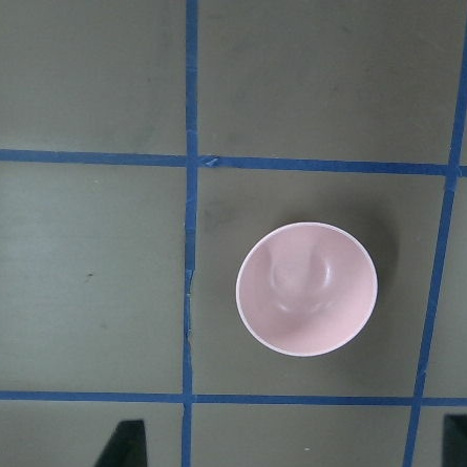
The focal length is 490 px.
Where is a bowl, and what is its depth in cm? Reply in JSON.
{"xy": [308, 277], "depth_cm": 46.1}
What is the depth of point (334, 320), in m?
0.443
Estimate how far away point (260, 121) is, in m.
0.424
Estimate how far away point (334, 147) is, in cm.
43.3
